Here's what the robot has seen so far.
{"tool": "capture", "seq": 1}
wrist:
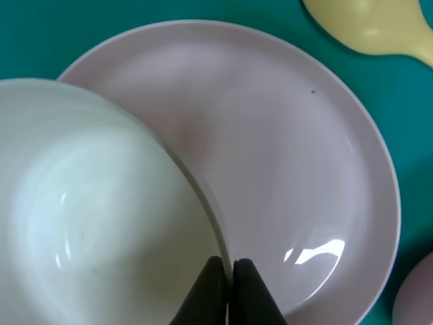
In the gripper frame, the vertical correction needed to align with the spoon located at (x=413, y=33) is 5.8 cm up.
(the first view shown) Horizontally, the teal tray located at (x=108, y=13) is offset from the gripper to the left.
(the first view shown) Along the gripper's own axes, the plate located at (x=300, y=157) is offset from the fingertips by 3.6 cm to the right, 0.0 cm up and 7.6 cm forward.
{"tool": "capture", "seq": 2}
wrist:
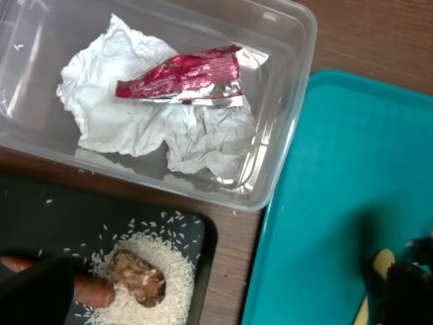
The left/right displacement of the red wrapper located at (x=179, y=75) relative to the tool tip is 5.0 cm to the left.
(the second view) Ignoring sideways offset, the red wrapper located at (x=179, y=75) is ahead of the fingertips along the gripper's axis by 25.3 cm.
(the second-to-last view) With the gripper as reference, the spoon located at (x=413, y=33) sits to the right.
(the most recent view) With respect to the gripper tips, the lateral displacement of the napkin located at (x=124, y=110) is 10.8 cm to the left.
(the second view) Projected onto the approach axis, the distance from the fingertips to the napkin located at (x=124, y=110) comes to 25.2 cm.
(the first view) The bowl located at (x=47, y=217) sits 7.9 cm from the gripper's fingertips.
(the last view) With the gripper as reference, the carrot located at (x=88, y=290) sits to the left.
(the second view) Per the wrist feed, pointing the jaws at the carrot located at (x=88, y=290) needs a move down.
